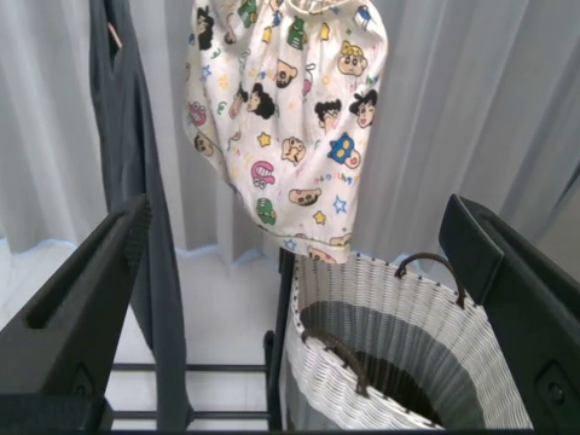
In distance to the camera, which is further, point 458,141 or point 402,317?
point 458,141

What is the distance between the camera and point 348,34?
0.50 meters

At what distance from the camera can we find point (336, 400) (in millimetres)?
686

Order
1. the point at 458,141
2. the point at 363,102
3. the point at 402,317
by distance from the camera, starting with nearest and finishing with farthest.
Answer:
the point at 363,102, the point at 402,317, the point at 458,141

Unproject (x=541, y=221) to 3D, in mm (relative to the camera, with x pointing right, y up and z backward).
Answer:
(977, -17, -1562)

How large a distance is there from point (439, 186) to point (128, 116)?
1.29 metres

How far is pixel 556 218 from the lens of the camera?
4.874ft

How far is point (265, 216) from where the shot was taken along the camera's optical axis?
26.57 inches

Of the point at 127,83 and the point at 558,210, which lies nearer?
the point at 127,83

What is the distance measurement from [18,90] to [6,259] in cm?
62.9

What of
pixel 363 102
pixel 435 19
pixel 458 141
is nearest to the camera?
pixel 363 102

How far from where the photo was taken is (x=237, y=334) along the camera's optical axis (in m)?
1.24

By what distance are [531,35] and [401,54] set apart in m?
0.42

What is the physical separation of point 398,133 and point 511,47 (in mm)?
433

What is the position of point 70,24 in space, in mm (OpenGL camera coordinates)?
(-639, 561, -1088)

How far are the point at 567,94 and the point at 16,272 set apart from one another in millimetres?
2018

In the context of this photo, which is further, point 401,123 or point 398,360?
point 401,123

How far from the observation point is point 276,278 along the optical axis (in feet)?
4.79

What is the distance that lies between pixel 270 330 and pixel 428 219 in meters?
0.82

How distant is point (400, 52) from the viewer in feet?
4.05

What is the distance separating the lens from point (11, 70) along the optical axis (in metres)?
1.15

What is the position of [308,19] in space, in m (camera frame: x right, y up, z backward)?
(0.024, 0.266, -0.526)

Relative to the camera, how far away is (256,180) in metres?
0.68
